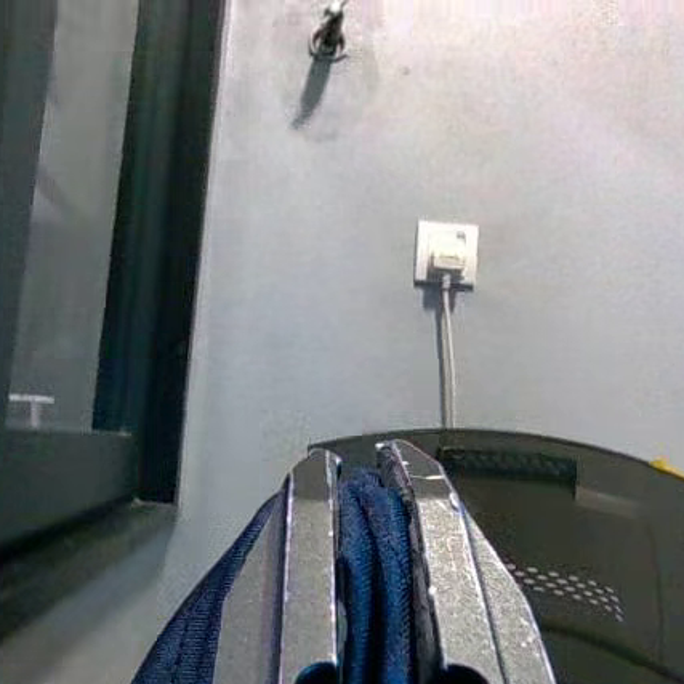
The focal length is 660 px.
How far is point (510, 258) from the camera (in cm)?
91.6
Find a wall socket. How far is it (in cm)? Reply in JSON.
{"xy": [447, 252], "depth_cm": 91.5}
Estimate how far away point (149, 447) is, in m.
0.778
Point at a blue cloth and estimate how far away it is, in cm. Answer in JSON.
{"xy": [370, 609], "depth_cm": 7.8}
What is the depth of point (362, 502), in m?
0.092
